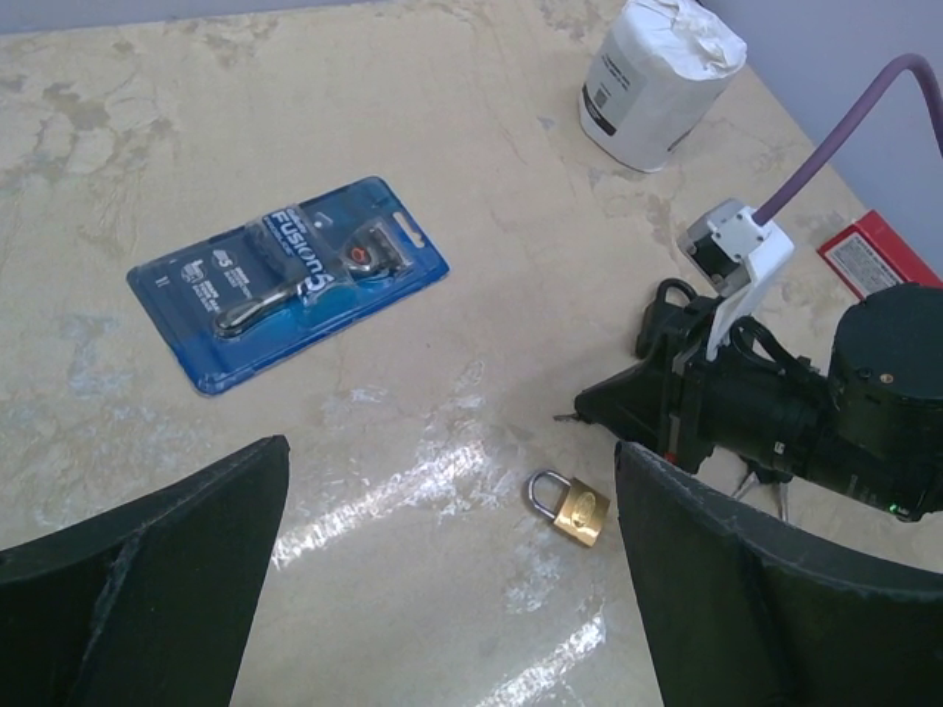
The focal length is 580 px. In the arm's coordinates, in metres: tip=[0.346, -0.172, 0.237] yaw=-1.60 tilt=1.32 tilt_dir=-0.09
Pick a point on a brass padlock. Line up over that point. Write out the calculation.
Brass padlock: at (584, 508)
Going straight down, the gripper lands at: (364, 563)
Offset right in the picture ≈ 0.141 m
Offset up in the picture ≈ 0.039 m
Picture right, in the arm's axes = (cos(yaw), sin(yaw)) = (cos(-1.60), sin(-1.60)) = (-0.029, -1.000)
Picture up, in the arm's axes = (-sin(yaw), cos(yaw)) = (1.000, -0.029)
Move = offset right * picture right + offset up * picture up = 0.141 * (-0.029, -1.000) + 0.039 * (1.000, -0.029) = (0.035, -0.142) m
Target = tip + move = (0.346, -0.172) + (0.035, -0.142) = (0.381, -0.314) m
Distance to move = sqrt(0.035^2 + (-0.142)^2) = 0.146 m
Lined up to begin with (within 0.02 m)? 0.146 >= 0.02, so no
